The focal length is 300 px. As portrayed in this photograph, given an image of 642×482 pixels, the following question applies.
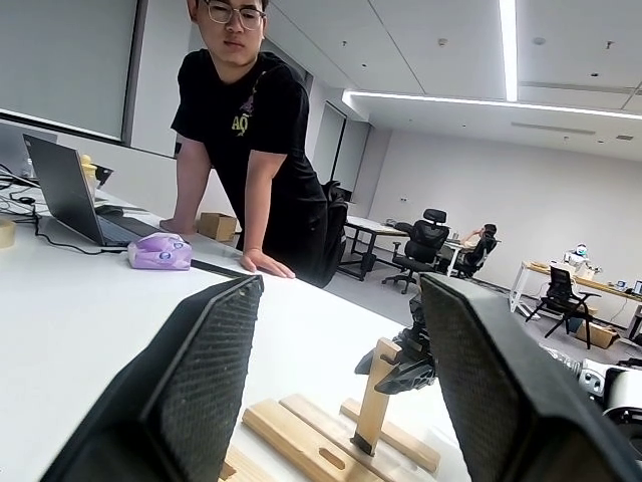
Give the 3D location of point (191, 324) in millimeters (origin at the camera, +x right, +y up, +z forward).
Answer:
(-30, -13, 65)

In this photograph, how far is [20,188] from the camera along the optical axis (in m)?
1.100

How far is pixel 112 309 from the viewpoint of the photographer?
509 mm

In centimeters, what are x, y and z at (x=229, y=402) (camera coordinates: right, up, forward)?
(-2.6, -3.6, 7.7)

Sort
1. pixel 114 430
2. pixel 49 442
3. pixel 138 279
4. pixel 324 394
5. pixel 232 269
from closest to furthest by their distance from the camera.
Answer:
pixel 114 430 → pixel 49 442 → pixel 324 394 → pixel 138 279 → pixel 232 269

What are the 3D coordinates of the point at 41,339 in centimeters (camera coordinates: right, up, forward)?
(-37.8, -10.2, 39.4)

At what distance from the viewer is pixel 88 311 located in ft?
1.587

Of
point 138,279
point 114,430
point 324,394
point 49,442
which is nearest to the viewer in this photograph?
point 114,430

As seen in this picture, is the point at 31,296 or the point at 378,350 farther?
the point at 31,296

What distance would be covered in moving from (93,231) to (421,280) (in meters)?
0.931

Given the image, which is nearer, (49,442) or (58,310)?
(49,442)

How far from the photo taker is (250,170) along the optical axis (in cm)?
92.9

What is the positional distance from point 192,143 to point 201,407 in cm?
111.6

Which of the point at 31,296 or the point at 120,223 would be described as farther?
the point at 120,223

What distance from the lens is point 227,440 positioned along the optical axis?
0.252ft

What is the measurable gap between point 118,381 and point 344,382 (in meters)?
0.460

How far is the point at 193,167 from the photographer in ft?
3.356

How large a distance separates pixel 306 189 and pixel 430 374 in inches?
33.27

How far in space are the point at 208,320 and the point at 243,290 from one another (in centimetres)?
1.9

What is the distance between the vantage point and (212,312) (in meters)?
0.069

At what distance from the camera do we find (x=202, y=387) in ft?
0.210

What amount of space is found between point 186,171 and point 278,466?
98.9 centimetres

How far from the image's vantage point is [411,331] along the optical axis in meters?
0.317
